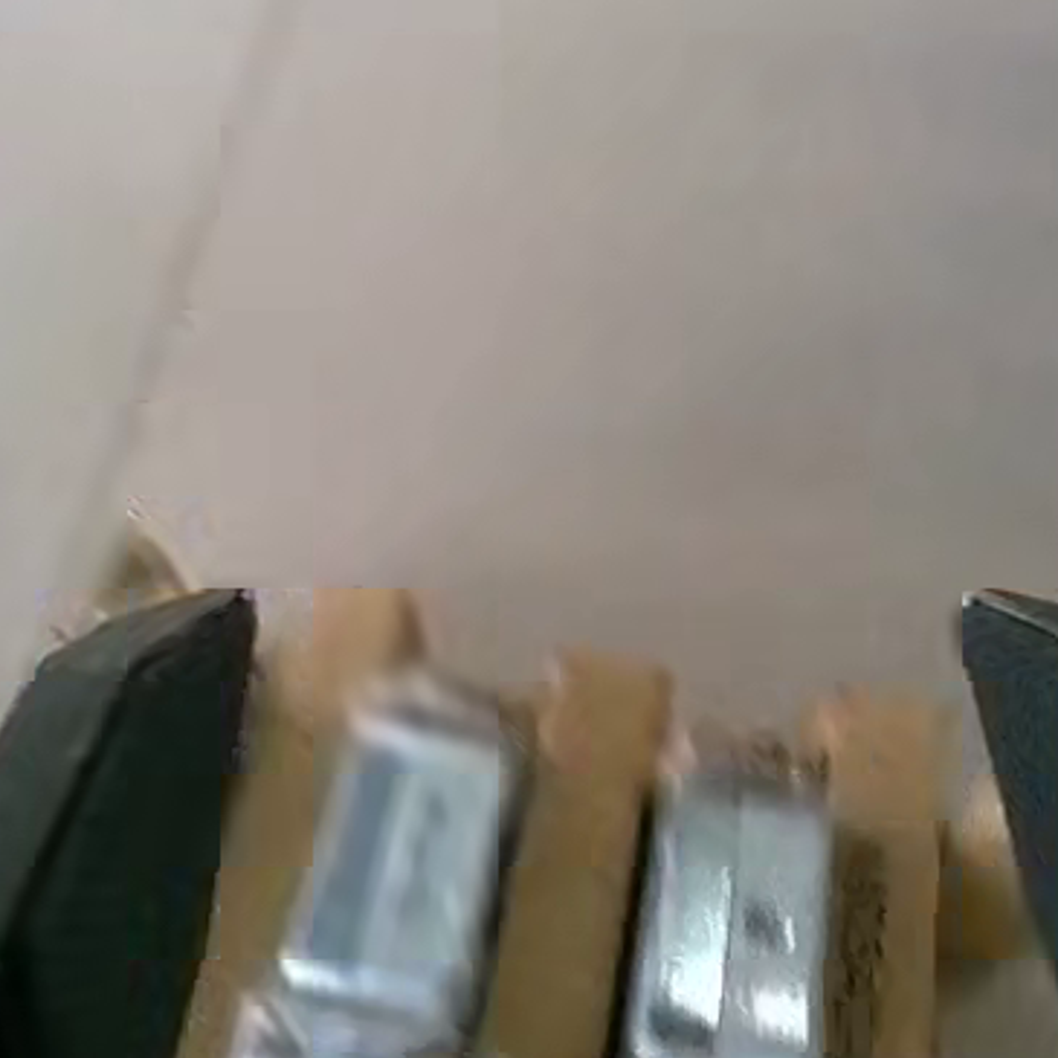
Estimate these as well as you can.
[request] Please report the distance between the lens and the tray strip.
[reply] 15.3 cm.
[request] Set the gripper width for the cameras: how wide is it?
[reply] 2.4 cm.
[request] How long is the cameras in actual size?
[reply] 4.6 cm.
